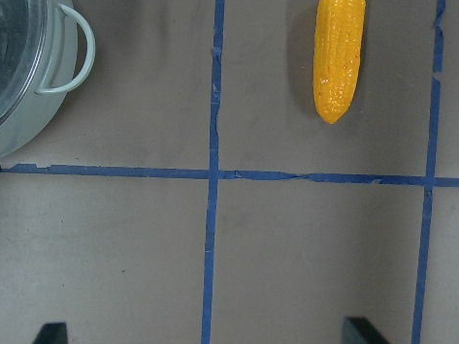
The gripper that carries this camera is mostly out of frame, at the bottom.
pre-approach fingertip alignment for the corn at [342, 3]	right 15.6 centimeters, up 19.2 centimeters
